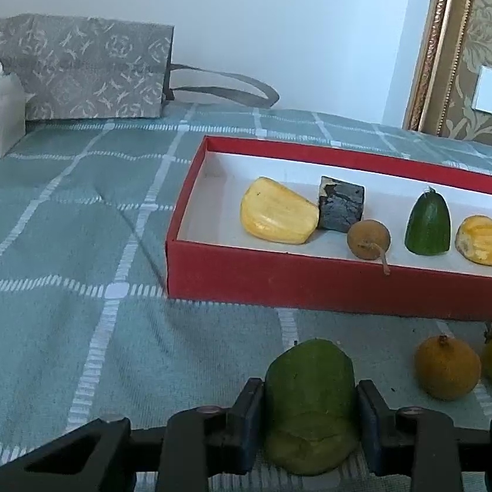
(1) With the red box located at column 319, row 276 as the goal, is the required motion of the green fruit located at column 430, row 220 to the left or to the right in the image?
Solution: left
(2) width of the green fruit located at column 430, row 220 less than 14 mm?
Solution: nope
